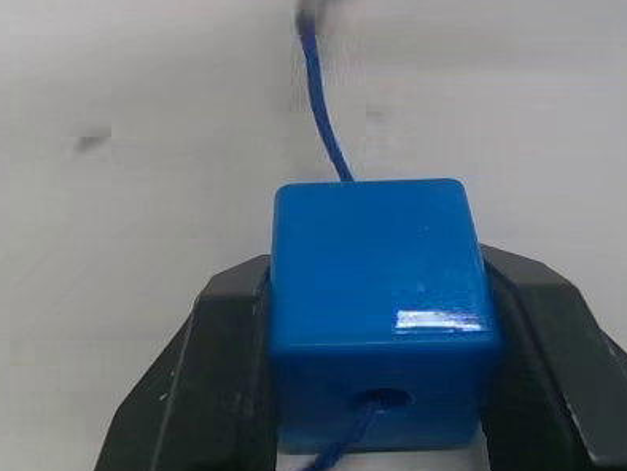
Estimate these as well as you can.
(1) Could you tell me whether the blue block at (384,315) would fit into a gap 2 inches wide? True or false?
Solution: True
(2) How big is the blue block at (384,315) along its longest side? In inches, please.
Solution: The physical length of the blue block at (384,315) comes to roughly 1.5 inches.
